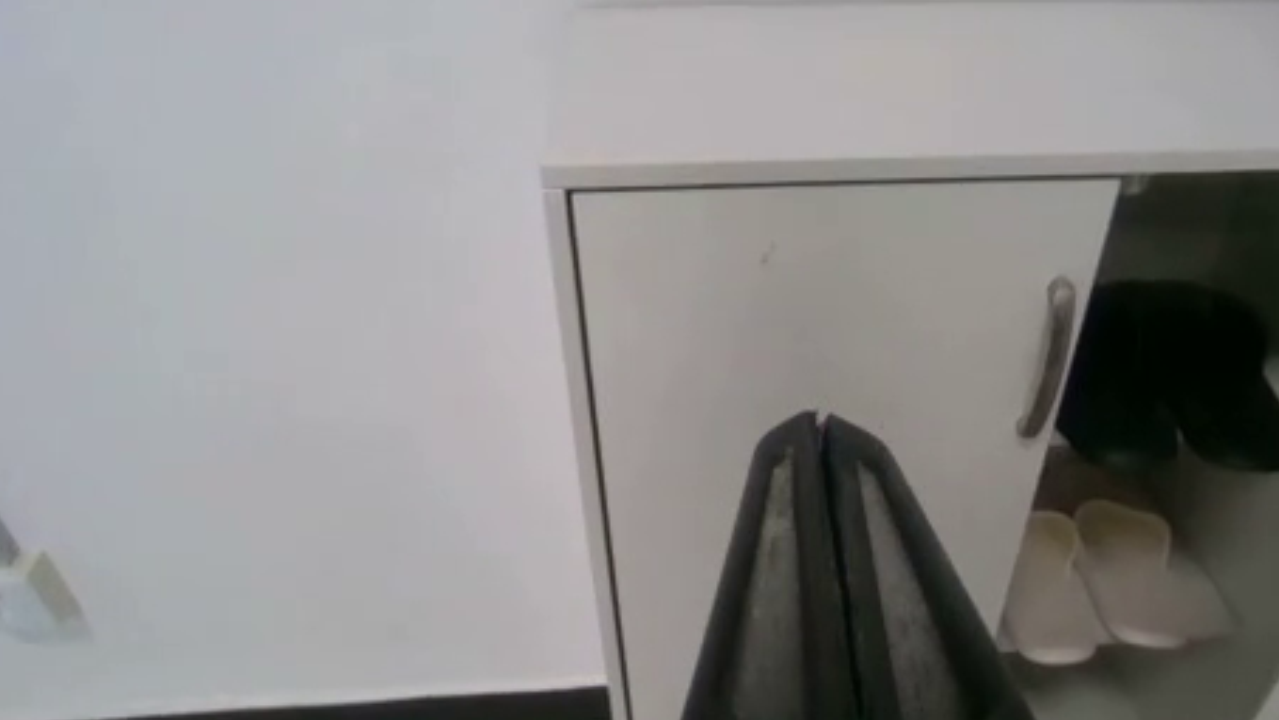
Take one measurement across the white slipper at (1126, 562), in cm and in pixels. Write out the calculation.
True size ≈ 14.3 cm
Edges: (1085, 507), (1185, 640)
Size in the image = √((1185 - 1085)² + (640 - 507)²) = 166 px
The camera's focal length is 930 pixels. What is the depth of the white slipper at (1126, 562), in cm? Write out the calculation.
Distance from the camera = focal length · true size / size in the image = 930 · 14.3 / 166 = 80.1 cm
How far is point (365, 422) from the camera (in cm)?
82.0
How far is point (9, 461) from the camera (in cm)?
81.7
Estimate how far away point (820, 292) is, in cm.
45.3
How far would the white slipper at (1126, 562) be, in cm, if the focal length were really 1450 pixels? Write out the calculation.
Distance from the camera = focal length · true size / size in the image = 1450 · 14.3 / 166 = 124.9 cm
